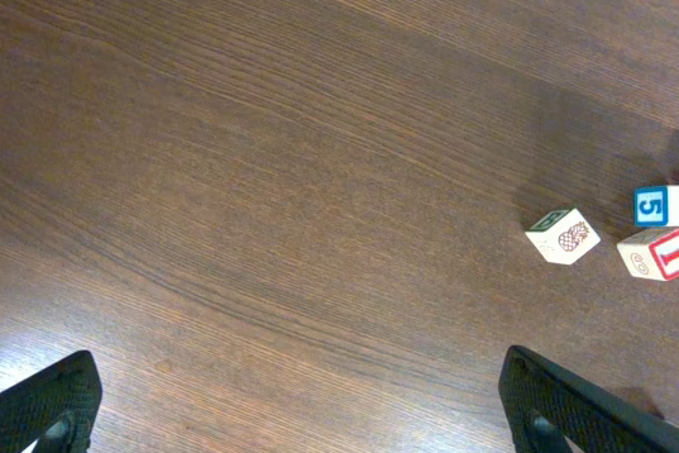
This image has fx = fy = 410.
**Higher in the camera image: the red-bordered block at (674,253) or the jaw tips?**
In the camera image, the red-bordered block at (674,253) appears higher than the jaw tips.

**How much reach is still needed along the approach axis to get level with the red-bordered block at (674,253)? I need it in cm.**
Something like 18.8 centimeters.

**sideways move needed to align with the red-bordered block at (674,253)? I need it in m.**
0.272 meters to the right, more or less.

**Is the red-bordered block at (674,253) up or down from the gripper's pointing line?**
Move the gripper down.

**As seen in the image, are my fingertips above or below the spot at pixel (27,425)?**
The fingertips appear above the spot at pixel (27,425) in the image.

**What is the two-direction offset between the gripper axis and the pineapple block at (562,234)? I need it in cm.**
It's 18.9 centimeters to the right and 6.4 centimeters down.

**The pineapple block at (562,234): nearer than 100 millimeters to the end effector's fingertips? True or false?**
False

